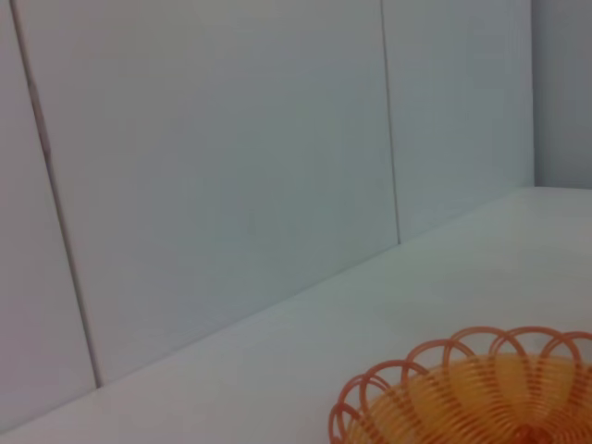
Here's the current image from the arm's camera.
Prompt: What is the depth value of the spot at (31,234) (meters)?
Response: Approximately 0.413 m.

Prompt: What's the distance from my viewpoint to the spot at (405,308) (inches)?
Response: I'd say 21.4 in.

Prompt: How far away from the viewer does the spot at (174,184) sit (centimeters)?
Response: Approximately 48.2 cm.

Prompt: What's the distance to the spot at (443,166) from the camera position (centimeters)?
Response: I'd estimate 73.8 cm.

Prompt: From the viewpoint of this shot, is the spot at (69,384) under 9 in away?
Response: no

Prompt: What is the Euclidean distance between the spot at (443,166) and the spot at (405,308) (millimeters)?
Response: That's roughly 264 mm.

